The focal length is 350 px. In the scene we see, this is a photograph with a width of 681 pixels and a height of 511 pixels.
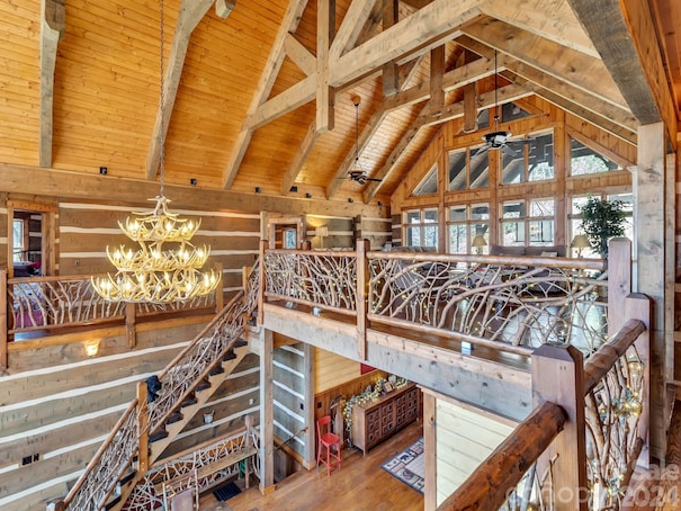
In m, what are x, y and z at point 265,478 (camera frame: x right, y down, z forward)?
(-1.36, 4.03, 6.30)

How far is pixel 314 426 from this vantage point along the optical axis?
7217 millimetres

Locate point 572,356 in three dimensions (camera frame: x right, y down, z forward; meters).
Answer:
(0.71, 0.31, 1.05)

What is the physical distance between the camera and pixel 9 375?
5.04 m

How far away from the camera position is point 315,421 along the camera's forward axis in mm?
7260

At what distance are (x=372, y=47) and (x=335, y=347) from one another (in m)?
3.70

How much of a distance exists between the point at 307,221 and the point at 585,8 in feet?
28.2

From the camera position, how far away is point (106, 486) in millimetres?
5039

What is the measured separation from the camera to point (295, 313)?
16.6 feet

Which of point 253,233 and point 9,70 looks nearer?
point 9,70

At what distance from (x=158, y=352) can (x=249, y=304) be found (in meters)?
1.83

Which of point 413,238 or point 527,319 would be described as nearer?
point 527,319

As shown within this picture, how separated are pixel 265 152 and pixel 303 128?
1039mm

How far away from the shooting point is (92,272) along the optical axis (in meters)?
6.27

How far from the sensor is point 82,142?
5.81 meters

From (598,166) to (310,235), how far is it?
7.04 meters

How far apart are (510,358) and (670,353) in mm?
1543

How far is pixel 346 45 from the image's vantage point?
4789 mm

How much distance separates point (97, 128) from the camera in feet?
19.1

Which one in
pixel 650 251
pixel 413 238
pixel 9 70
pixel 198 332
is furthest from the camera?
pixel 413 238

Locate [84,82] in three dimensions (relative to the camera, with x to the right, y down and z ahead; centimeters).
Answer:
(-385, -261, 531)

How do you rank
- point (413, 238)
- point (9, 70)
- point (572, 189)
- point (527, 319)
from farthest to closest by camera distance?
point (413, 238), point (572, 189), point (9, 70), point (527, 319)

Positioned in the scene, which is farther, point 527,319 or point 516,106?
point 516,106
